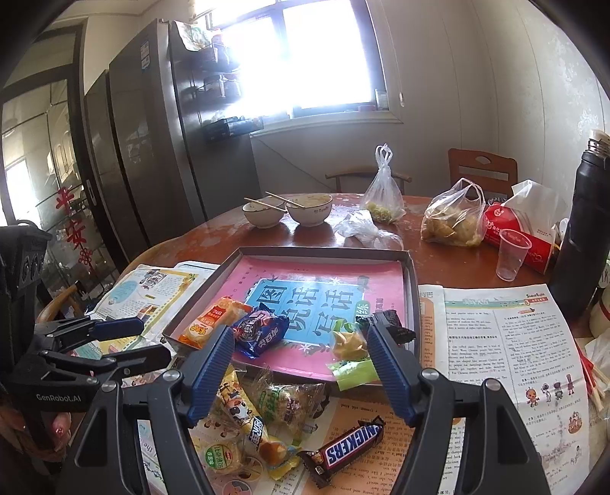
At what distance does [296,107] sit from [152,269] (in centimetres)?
127.3

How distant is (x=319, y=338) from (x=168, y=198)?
39.53 inches

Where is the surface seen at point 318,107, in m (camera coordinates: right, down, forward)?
(0.097, -0.964, 1.175)

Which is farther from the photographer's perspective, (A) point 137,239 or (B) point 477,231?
(A) point 137,239

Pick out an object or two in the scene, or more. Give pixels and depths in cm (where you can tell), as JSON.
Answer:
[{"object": "clear-wrapped pastry", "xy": [290, 400]}, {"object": "fridge", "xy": [153, 145], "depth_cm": 78.6}, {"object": "round green-label snack", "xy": [218, 457], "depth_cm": 14.3}, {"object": "shallow grey box", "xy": [411, 282], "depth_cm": 29.9}, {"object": "yellow-green candy", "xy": [349, 347], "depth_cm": 21.6}, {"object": "orange snack pack", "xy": [208, 322], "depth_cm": 27.8}]

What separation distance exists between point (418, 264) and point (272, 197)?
16.91 inches

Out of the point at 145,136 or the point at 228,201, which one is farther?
the point at 228,201

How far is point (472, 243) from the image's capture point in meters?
0.373

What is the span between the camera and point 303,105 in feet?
3.938

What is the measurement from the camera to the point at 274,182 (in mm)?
1428

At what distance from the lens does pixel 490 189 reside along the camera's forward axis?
84.9 centimetres

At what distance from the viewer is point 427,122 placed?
96.4cm

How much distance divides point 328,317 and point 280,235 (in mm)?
303

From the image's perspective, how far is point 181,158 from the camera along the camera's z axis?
2.703 feet

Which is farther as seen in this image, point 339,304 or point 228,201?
point 228,201

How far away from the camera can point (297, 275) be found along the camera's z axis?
37.7 centimetres

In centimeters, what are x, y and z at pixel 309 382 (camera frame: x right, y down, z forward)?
(0.7, 10.6, 19.4)

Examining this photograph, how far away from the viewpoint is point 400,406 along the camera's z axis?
68 millimetres
